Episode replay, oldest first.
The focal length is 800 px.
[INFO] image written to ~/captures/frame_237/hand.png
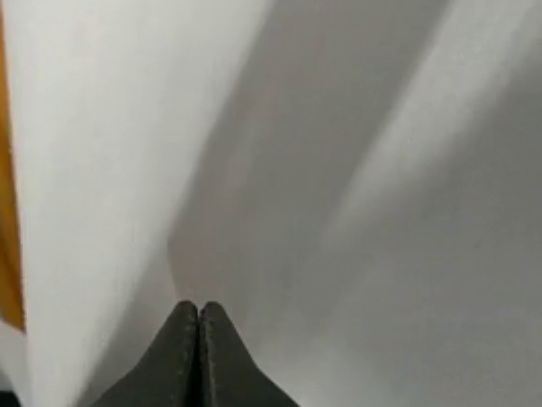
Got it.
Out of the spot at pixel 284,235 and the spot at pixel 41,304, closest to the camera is the spot at pixel 284,235.
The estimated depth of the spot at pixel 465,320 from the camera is 0.14 meters.
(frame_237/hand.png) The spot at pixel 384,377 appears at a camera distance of 0.15 meters.
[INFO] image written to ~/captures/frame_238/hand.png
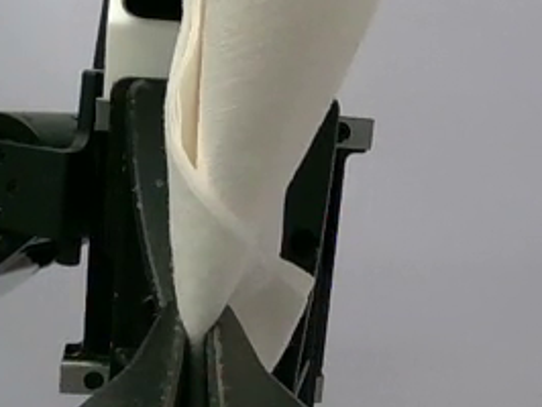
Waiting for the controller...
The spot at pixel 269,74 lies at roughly 0.11 meters from the camera.
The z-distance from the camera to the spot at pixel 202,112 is 0.12 meters.
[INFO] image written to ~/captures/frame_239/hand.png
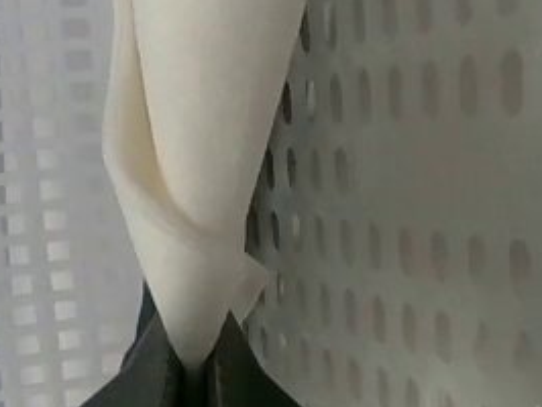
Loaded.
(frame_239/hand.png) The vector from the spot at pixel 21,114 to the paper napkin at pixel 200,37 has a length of 0.20 meters.
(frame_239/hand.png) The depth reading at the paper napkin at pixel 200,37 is 0.11 meters.
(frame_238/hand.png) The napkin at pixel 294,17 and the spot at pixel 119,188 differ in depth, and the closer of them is the napkin at pixel 294,17.
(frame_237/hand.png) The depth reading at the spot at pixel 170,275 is 0.17 meters.
